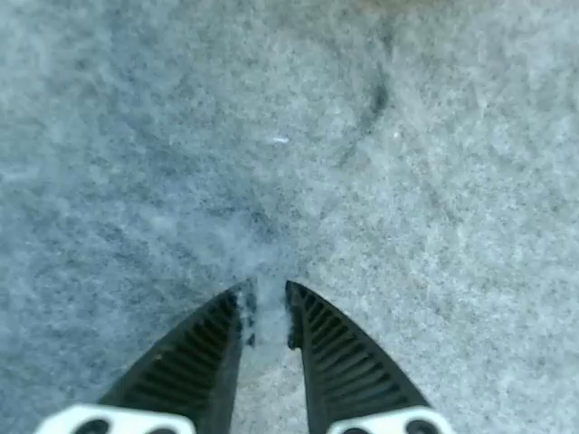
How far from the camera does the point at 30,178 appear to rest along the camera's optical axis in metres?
0.121

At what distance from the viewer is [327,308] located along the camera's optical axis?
0.112 metres

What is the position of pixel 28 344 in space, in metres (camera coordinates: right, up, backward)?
(-0.078, -0.037, -0.118)

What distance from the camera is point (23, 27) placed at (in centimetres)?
12.4

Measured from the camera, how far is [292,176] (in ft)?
0.442

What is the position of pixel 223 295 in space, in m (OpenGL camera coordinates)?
(-0.023, -0.024, -0.124)

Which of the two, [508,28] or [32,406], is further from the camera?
[508,28]

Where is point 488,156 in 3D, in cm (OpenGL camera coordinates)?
(6.8, 2.2, -14.7)

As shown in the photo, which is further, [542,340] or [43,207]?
[542,340]

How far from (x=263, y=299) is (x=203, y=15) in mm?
95

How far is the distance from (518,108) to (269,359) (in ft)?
0.413

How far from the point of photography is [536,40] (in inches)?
6.06

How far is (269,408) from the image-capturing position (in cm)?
12.9

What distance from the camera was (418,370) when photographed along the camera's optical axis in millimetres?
138

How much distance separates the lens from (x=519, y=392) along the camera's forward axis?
0.143 metres

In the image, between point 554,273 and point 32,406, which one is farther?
point 554,273

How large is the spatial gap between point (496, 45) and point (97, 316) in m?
0.164

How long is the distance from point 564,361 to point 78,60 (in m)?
0.192

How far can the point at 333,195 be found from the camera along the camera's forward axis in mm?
137

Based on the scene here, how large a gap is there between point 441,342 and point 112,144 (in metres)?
0.125

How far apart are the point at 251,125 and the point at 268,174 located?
0.017m
